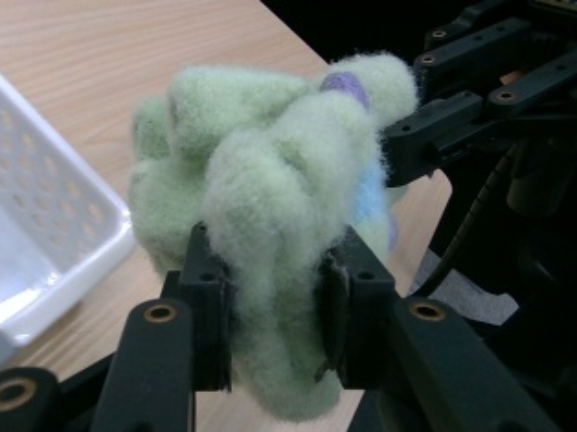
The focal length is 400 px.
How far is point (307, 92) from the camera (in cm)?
9.8
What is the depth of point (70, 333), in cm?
21.1
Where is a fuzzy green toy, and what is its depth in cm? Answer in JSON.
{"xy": [260, 164], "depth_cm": 7.2}
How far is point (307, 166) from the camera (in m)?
0.074
